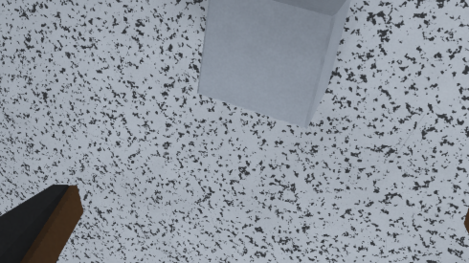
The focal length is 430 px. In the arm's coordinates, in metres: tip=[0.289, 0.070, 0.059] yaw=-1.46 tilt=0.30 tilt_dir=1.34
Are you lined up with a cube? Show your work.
Cube: at (271, 42)
Going straight down, the gripper lands at: (338, 68)
Error right in the image ≈ -0.016 m
Error up in the image ≈ 0.020 m
Image right, in the arm's axes = (cos(yaw), sin(yaw)) = (cos(-1.46), sin(-1.46)) = (0.111, -0.994)
Image up, in the arm's axes = (-sin(yaw), cos(yaw)) = (0.994, 0.111)
Move = error right × image right + error up × image up = -0.016 × (0.111, -0.994) + 0.020 × (0.994, 0.111) = (0.018, 0.018) m
Target = tip + move = (0.289, 0.070) + (0.018, 0.018) = (0.307, 0.088) m
Distance to move = √(0.018² + 0.018²) = 0.025 m
Lined up (within 0.02 m)? 0.025 ≥ 0.02, so no
